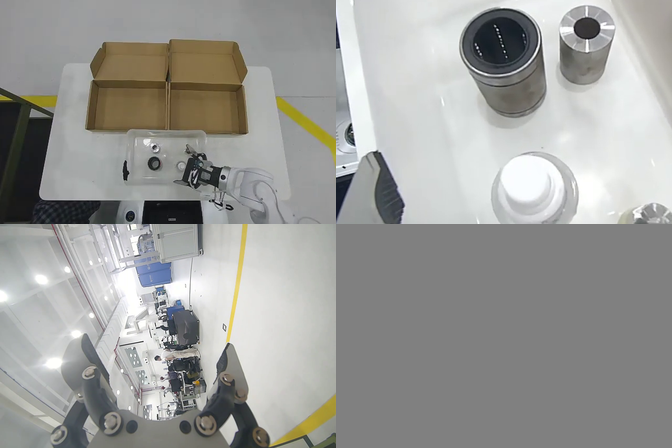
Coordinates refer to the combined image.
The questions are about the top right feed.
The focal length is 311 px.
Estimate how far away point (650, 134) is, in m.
0.24
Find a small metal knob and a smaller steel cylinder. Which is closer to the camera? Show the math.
Small metal knob: pixel (652, 222), depth ≈ 17.4 cm
Smaller steel cylinder: pixel (587, 44), depth ≈ 20.8 cm
Compare the depths: 17.4 < 20.8
Closer to the camera: small metal knob
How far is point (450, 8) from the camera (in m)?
0.27
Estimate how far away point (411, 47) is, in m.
0.27
